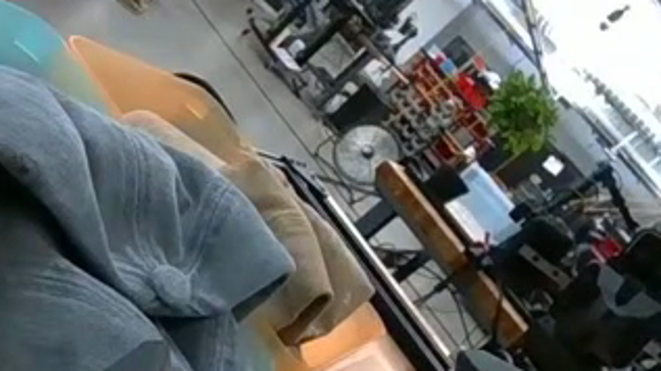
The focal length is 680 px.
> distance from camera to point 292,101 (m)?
4.89 meters
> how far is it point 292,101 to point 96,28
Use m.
1.73 meters
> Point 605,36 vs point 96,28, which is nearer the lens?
Point 96,28
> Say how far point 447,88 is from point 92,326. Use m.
4.22 meters
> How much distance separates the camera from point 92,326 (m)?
0.19 meters
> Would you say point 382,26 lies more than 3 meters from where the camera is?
Yes
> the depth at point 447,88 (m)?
4.30 meters
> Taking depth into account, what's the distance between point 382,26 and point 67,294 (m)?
4.76 meters
